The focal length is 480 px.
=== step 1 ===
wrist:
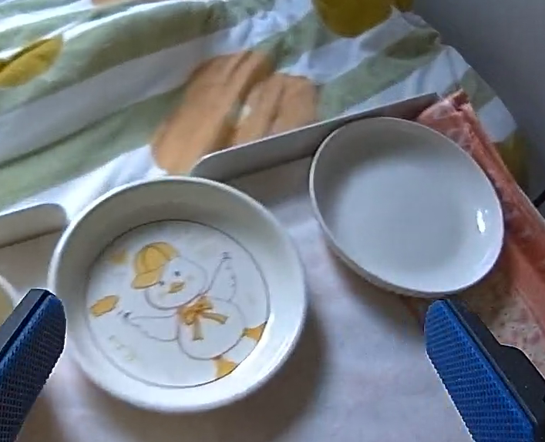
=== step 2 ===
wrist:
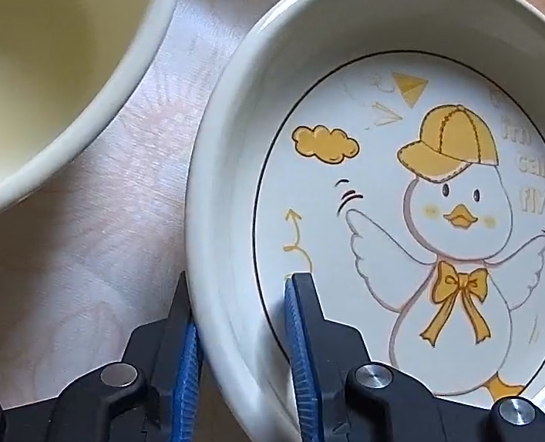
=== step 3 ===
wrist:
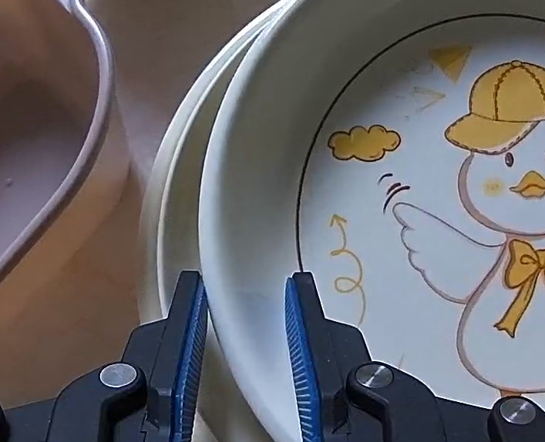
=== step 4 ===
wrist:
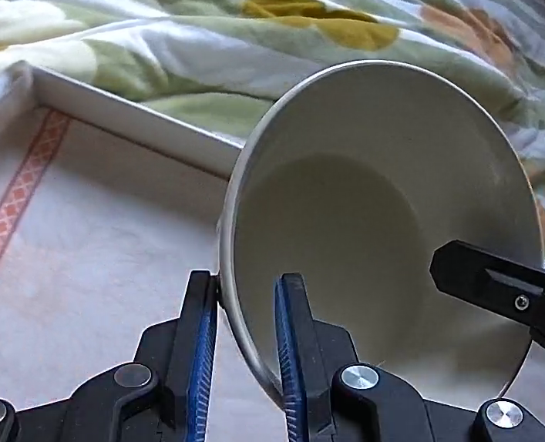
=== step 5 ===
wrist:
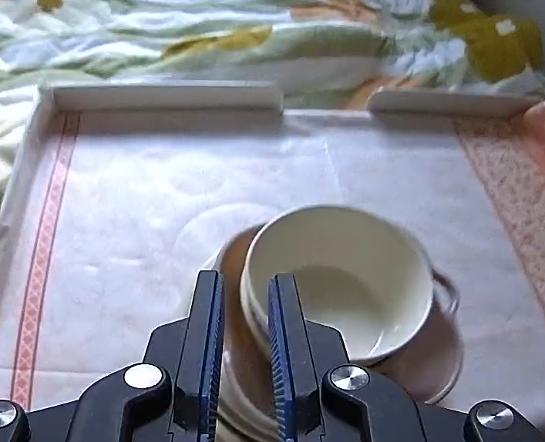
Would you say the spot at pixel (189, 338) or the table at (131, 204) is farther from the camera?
table at (131, 204)
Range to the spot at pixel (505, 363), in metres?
0.361
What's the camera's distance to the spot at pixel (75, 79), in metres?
0.788
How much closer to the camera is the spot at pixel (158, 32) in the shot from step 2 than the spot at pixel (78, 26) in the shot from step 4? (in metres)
0.433
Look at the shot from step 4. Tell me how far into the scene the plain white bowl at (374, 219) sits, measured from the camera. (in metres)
0.172
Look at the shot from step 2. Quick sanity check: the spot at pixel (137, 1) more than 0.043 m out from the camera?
yep
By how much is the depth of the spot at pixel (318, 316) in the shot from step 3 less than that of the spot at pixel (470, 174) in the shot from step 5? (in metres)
0.404
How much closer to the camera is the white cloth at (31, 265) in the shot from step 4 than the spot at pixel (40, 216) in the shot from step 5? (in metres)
0.148
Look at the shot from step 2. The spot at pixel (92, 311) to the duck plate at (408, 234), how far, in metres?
0.092
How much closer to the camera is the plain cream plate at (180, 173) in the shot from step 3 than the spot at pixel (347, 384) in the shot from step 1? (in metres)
0.188
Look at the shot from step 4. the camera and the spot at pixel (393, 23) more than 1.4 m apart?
nope
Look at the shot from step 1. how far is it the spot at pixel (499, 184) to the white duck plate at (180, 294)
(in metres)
0.291
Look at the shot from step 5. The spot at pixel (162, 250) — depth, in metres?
0.392
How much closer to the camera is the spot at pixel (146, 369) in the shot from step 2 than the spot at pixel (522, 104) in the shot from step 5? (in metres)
0.483
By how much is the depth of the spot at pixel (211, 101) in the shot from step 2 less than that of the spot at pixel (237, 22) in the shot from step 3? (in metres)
0.082
